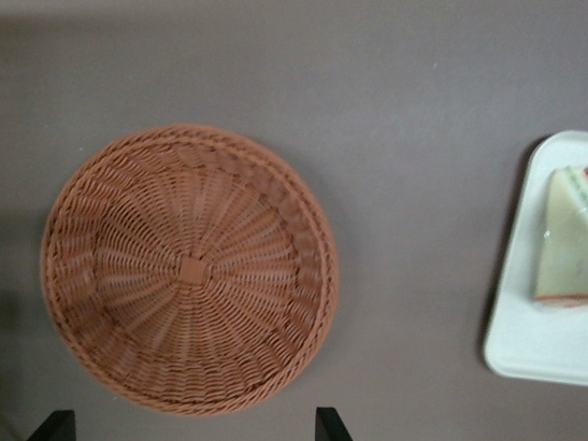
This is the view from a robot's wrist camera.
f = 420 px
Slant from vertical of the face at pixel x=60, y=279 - 31°
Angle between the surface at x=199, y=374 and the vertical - 42°
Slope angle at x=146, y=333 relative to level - 3°
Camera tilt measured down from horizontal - 82°
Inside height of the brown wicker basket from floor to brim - 0.047 m
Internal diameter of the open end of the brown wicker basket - 0.274 m
